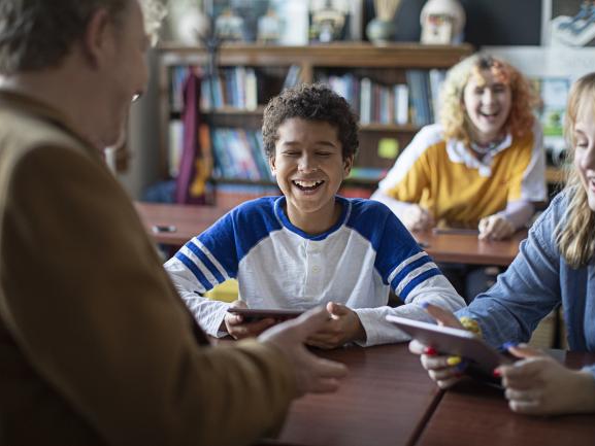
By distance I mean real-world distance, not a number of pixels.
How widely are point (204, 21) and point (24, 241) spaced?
4.66m

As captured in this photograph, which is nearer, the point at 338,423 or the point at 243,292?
the point at 338,423

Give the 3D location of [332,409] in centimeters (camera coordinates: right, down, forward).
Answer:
(6, 29, 125)

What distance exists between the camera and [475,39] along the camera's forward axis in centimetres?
500

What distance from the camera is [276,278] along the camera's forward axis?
6.34 feet

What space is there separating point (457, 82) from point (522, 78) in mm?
290

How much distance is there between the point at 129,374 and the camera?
82cm

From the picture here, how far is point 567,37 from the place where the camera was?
4766 mm

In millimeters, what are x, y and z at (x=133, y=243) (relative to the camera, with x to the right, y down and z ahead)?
(-178, 22, 860)

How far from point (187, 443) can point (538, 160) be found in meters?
2.77

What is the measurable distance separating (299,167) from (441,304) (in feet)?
1.59

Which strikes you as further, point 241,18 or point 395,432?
point 241,18

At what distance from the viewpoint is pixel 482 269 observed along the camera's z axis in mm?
3210

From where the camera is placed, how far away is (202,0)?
17.6 feet

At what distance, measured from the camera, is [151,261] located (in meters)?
0.93

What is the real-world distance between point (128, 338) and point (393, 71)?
4464 mm

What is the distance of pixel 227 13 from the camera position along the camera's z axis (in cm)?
530

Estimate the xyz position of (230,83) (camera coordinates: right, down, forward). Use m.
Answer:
(-0.45, -0.93, 5.28)

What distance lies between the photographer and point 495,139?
3412 millimetres

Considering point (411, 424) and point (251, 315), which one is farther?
point (251, 315)

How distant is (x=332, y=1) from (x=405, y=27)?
50 centimetres

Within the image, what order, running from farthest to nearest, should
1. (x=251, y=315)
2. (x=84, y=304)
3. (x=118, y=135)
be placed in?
(x=251, y=315) > (x=118, y=135) > (x=84, y=304)

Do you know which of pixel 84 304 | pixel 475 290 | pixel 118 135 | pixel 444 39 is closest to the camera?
pixel 84 304
